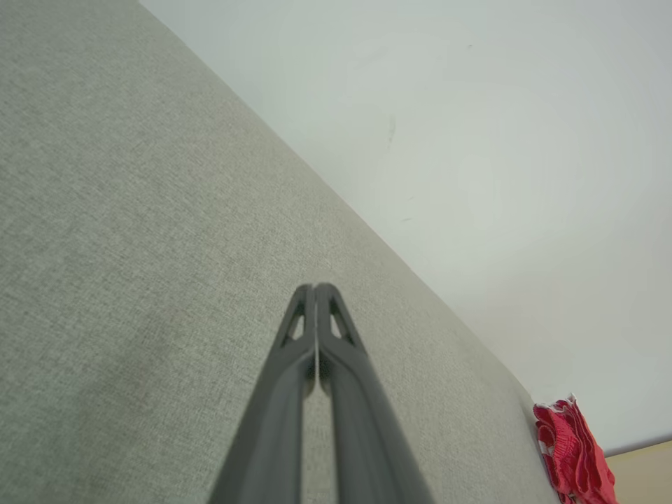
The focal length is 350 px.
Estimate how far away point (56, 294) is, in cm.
13.1
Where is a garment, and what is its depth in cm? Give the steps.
Position in the image: (574, 451)
Edges: (545, 464), (599, 446)
Size in the image = sqrt((599 - 545)**2 + (464 - 446)**2) = 57 px
Actual size ~ 7.1 cm
Depth = focal length * actual size / size in the image = 350 * 7.1 / 57 = 43.6 cm
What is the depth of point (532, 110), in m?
0.534
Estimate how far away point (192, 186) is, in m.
0.218
